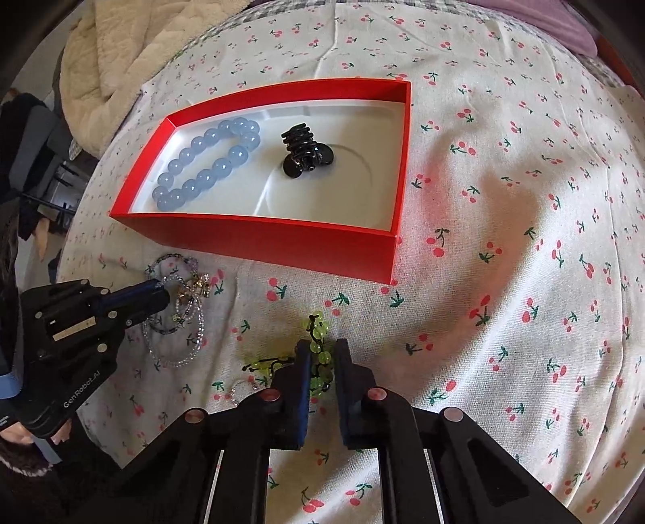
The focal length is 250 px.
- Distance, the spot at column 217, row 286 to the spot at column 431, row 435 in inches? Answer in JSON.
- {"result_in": 5.6}
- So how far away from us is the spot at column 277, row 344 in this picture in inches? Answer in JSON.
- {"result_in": 5.2}
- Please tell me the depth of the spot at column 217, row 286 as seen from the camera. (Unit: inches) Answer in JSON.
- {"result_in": 5.9}
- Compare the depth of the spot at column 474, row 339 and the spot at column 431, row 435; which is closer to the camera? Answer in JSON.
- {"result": "spot at column 431, row 435"}
